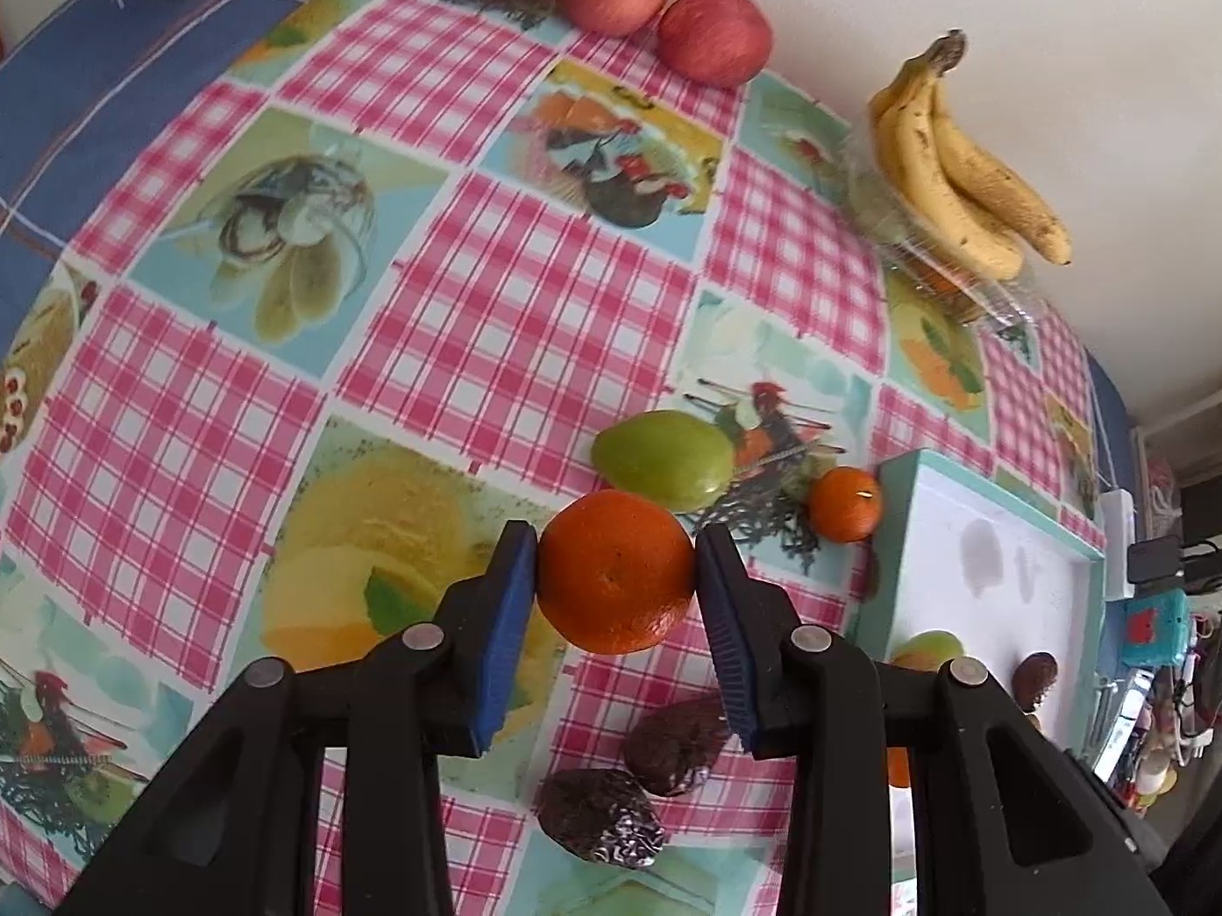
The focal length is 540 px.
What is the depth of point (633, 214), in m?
0.25
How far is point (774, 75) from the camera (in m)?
0.36
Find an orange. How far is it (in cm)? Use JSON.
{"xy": [612, 557], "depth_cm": 10.6}
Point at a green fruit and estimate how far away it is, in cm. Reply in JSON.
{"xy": [671, 458], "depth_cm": 18.4}
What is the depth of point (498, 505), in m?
0.19
